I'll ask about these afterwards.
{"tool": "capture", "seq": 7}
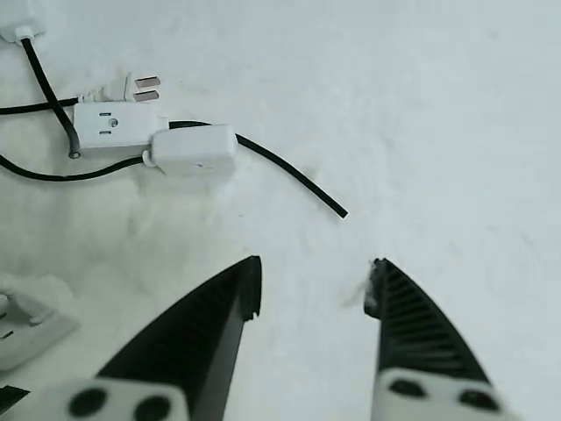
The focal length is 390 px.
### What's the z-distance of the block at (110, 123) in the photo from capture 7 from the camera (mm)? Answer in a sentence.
The distance between the lens and the block at (110, 123) in the photo from capture 7 is 229 mm.

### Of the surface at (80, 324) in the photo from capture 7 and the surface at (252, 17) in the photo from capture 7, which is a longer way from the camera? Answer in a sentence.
Of the pair the surface at (80, 324) in the photo from capture 7 and the surface at (252, 17) in the photo from capture 7, the one farther out is the surface at (252, 17) in the photo from capture 7.

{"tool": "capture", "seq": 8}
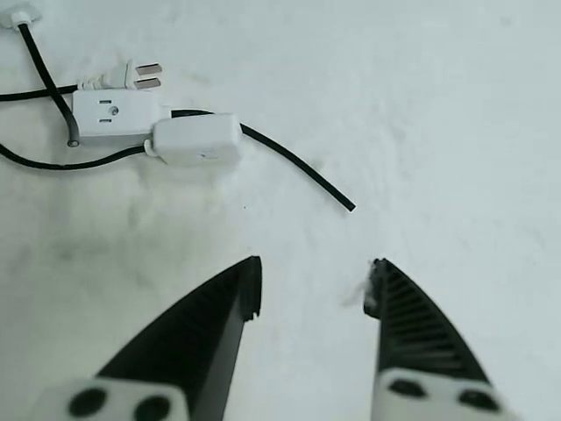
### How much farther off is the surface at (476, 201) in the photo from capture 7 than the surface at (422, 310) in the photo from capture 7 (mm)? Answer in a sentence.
The surface at (476, 201) in the photo from capture 7 is more remote from the camera than the surface at (422, 310) in the photo from capture 7 by 150 mm.

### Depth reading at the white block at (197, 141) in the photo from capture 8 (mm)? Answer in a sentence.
The white block at (197, 141) in the photo from capture 8 is at a depth of 219 mm.

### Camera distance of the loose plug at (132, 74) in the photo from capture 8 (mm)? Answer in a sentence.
The camera is separated from the loose plug at (132, 74) in the photo from capture 8 by 233 mm.

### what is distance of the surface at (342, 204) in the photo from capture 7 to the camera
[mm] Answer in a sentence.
The surface at (342, 204) in the photo from capture 7 has a depth from the camera of 249 mm.

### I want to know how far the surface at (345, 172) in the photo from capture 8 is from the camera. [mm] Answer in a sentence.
From the lens, the surface at (345, 172) in the photo from capture 8 is about 244 mm away.

